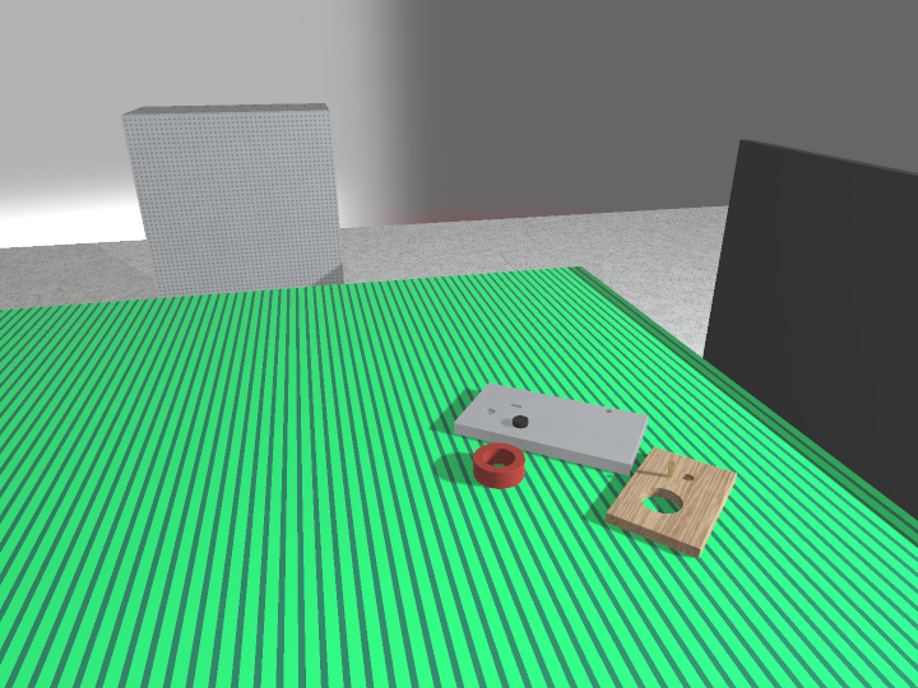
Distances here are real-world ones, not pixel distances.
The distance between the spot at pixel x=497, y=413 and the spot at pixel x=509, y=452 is 8 cm.
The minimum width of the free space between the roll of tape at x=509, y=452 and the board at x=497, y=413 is 2 cm.
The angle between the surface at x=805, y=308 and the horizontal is 90°.
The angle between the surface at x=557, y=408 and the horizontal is 0°.
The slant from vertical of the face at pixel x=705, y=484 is 90°.
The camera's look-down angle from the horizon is 25°.
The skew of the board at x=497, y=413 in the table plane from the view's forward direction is 66°.
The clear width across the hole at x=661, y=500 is 4 cm.
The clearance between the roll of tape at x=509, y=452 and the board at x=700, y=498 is 9 cm.
